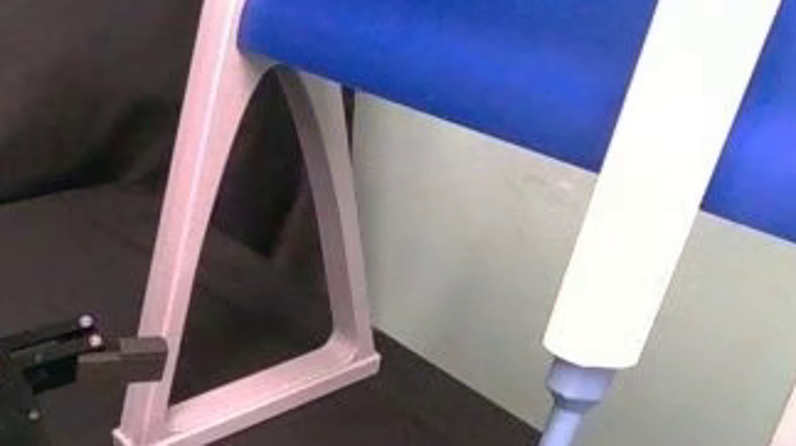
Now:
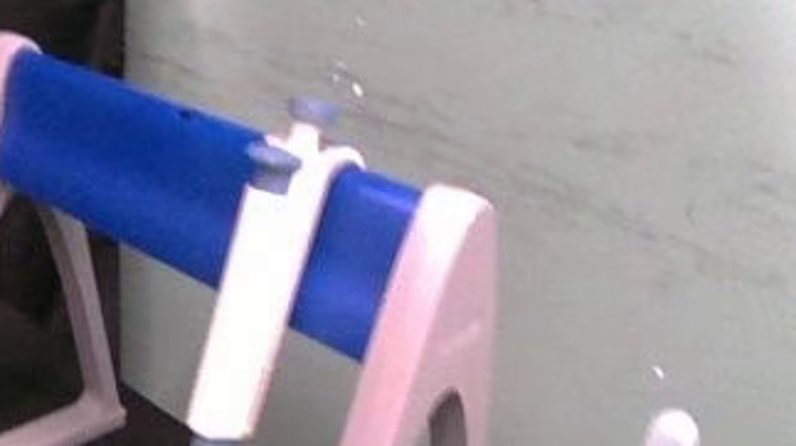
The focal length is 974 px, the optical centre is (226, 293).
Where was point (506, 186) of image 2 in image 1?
out of view
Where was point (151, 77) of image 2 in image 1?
out of view
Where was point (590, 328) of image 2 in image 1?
out of view
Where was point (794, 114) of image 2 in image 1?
out of view
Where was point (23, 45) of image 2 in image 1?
out of view
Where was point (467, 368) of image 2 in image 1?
out of view
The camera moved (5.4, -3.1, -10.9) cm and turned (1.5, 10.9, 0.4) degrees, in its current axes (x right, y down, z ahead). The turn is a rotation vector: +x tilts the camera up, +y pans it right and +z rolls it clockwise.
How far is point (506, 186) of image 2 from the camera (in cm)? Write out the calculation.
Same point in image 1: out of view, so can't triangulate
Estimated depth ≈ 80.0 cm
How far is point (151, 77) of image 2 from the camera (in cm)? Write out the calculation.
Same point in image 1: out of view, so can't triangulate
Estimated depth ≈ 108.2 cm
